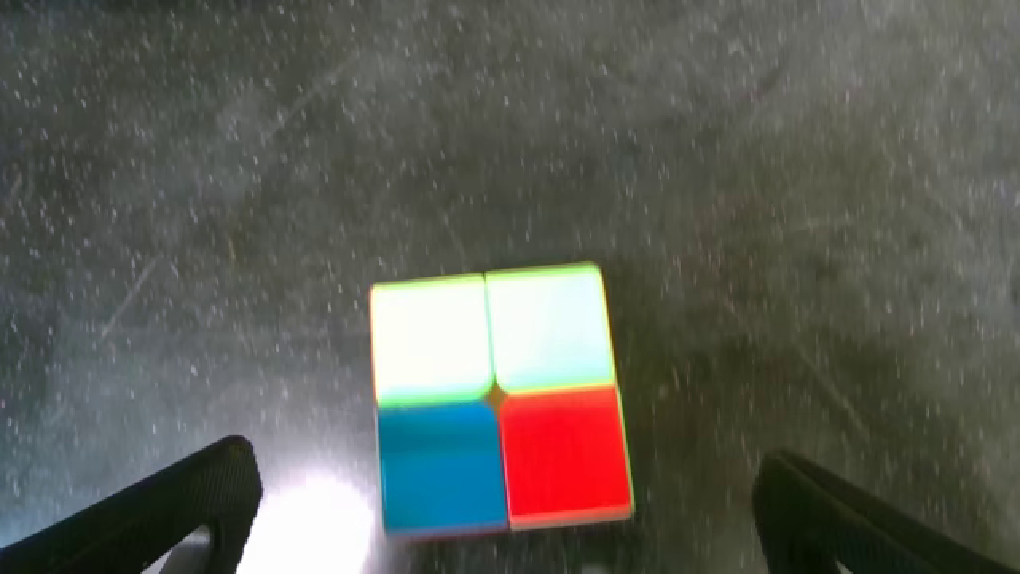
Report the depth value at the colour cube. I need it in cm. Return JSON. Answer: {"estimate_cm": 10.8}
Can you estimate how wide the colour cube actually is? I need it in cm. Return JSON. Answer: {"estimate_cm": 4.9}
